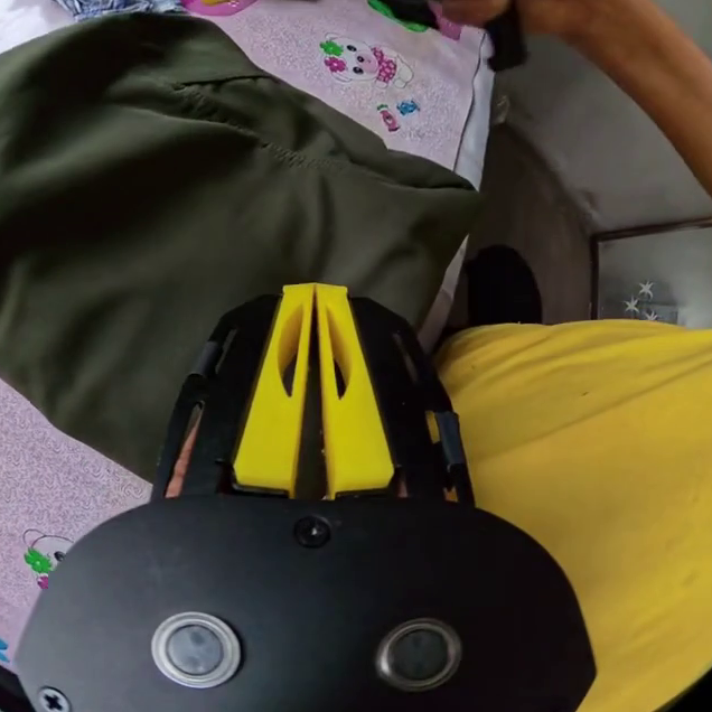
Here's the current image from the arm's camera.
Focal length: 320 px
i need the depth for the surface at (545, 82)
1238 mm.

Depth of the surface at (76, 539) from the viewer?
219 mm.

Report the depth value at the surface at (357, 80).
334 mm.

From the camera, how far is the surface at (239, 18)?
253 mm.

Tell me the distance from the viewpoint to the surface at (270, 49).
279 mm.

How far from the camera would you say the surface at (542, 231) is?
1826 mm.

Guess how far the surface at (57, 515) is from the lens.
210 mm.

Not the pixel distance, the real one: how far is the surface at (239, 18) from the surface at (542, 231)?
2146 mm.

